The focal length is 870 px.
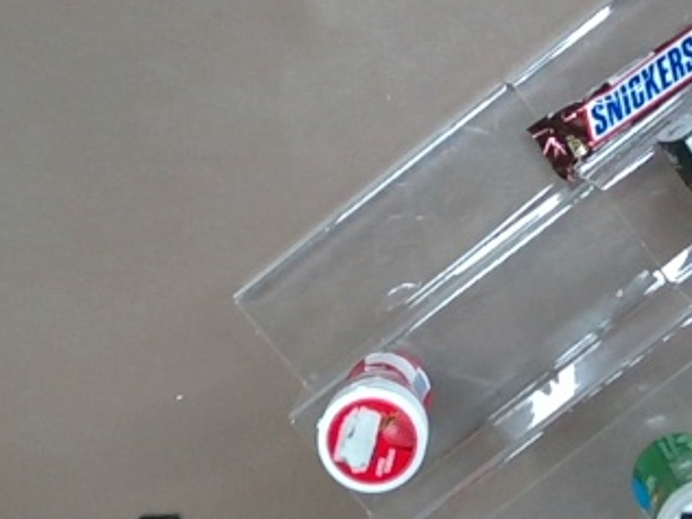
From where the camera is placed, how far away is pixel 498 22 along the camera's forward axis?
1.829 ft

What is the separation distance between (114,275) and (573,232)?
308mm

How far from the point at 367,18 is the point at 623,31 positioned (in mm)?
169

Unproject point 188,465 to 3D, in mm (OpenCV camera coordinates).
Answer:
(-104, 140, 627)

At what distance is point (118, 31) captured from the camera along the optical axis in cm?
59.5

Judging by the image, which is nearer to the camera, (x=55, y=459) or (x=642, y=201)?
(x=642, y=201)

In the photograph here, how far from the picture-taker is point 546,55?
0.55 meters

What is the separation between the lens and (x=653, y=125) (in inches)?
19.64

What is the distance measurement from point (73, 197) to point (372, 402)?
28.6 centimetres

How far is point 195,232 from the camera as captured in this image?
60.4 cm

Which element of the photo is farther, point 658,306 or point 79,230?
point 79,230

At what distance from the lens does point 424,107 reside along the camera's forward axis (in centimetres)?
57.2

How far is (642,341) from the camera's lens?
0.48m

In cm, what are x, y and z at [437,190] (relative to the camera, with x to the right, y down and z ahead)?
(6.1, -4.6, 57.5)

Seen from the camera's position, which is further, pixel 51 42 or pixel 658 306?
pixel 51 42

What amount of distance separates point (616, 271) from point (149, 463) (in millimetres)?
345

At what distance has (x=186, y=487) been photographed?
631 mm

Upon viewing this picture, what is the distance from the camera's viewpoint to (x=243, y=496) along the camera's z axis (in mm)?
625

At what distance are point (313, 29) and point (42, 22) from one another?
17.4 centimetres

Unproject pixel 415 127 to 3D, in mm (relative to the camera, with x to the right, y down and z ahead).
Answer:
(46, -88, 574)

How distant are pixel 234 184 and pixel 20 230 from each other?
0.472 ft

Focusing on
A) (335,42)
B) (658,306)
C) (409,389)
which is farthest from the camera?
(335,42)

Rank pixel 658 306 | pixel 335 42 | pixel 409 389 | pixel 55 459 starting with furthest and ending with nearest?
1. pixel 55 459
2. pixel 335 42
3. pixel 658 306
4. pixel 409 389
